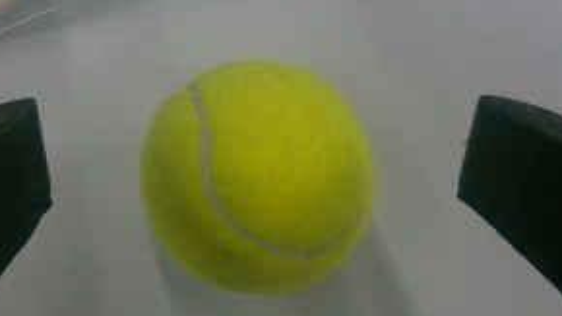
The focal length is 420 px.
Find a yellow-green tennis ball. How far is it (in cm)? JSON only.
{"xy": [260, 179], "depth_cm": 9.4}
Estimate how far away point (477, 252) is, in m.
0.14
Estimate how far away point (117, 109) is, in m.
0.17
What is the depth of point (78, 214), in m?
0.16
